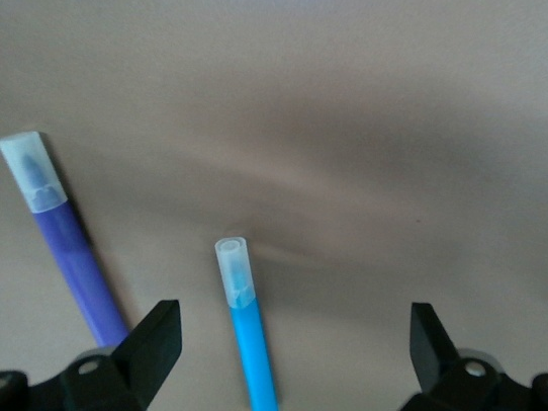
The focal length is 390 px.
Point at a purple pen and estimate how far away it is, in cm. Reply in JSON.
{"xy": [23, 150], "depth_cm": 17.7}
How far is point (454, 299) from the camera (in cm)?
22.0
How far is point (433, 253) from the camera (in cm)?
20.9
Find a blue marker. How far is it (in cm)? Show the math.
Location: (230, 249)
Edge pixels: (234, 327), (261, 322)
Size in pixels = √((261 - 234)² + (327 - 322)²) = 27 px
True size ≈ 1.5 cm
Depth = focal length · true size / size in pixels = 390 · 1.5 / 27 = 21.7 cm
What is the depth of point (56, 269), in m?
0.210
